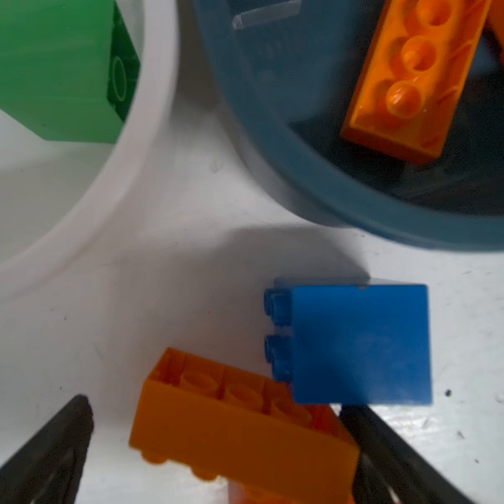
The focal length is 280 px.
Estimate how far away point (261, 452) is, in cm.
8.0
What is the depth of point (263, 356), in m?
0.112
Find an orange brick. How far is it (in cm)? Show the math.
Pixel: (221, 421)
Endpoints: (139, 399), (356, 465)
Size in the image = √((356 - 139)² + (465 - 399)²) = 227 px
True size ≈ 6.3 cm
Distance from the camera = focal length · true size / size in the image = 280 · 6.3 / 227 = 7.8 cm
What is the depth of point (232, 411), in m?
0.081
